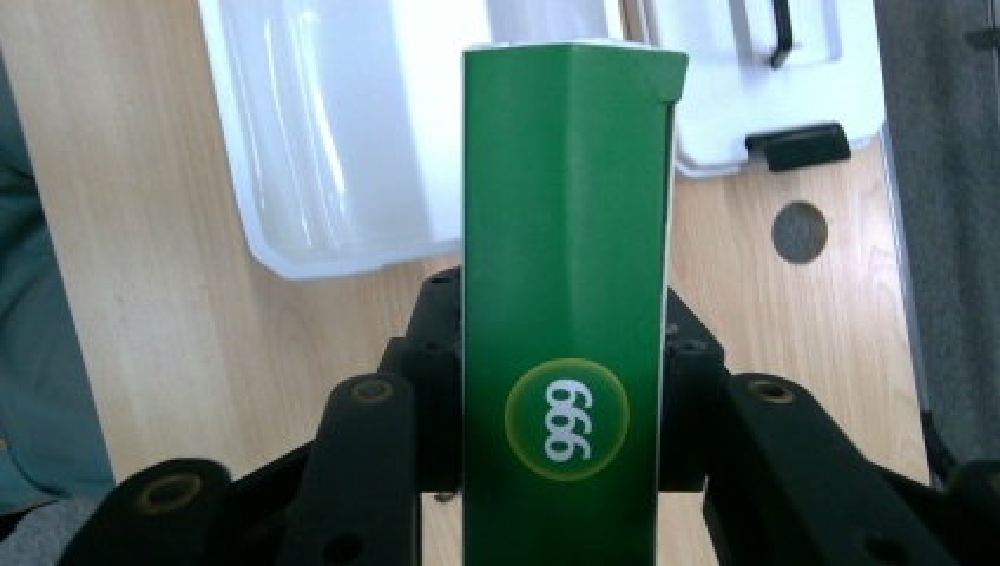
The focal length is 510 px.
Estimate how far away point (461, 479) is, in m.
0.08
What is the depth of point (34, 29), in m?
0.31
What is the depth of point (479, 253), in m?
0.07
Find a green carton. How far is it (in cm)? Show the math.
Pixel: (567, 100)
Opposite edges: (465, 303), (663, 305)
Size in the image = √((663 − 465)² + (305 − 303)²) = 198 px
Real size ≈ 2.8 cm
Distance from the camera = focal length × real size ÷ size in the image = 510 × 2.8 ÷ 198 = 7.2 cm
